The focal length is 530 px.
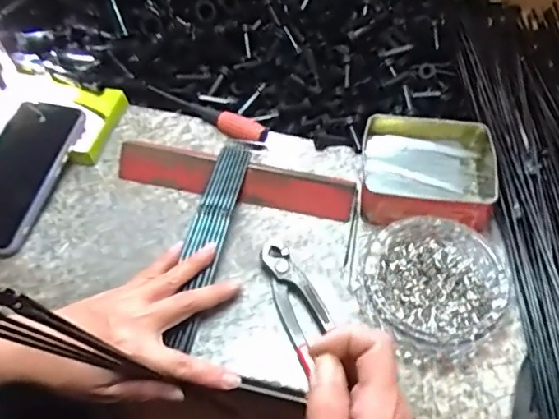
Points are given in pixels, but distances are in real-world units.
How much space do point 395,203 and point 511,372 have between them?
0.171 m

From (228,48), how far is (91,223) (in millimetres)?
259

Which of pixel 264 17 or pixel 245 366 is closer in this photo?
pixel 245 366

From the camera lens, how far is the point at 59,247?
1.625 feet

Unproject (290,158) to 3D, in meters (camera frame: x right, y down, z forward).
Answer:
(0.012, -0.054, 0.558)

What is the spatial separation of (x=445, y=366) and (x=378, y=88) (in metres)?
0.304

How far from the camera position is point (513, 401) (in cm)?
39.8

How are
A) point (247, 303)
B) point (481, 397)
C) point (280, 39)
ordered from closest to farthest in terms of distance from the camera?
1. point (481, 397)
2. point (247, 303)
3. point (280, 39)

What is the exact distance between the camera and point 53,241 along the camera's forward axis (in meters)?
0.498

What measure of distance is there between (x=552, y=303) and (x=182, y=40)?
470mm

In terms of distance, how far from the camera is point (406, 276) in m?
0.449

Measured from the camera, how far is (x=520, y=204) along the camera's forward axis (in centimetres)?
47.5

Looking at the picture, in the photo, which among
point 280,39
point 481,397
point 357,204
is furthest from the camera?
point 280,39

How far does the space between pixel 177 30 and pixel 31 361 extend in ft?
1.282

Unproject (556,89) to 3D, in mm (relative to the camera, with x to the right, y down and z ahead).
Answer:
(303, -132, 555)

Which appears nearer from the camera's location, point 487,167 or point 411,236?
point 411,236

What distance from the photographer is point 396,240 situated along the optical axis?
46.5 cm

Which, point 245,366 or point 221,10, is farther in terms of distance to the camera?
point 221,10

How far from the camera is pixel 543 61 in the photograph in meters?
0.582

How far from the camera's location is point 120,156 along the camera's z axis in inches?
21.88

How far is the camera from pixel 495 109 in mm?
543

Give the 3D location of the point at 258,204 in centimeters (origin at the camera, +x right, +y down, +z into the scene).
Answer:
(-2.0, -0.4, 51.6)

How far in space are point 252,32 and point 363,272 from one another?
1.095 ft
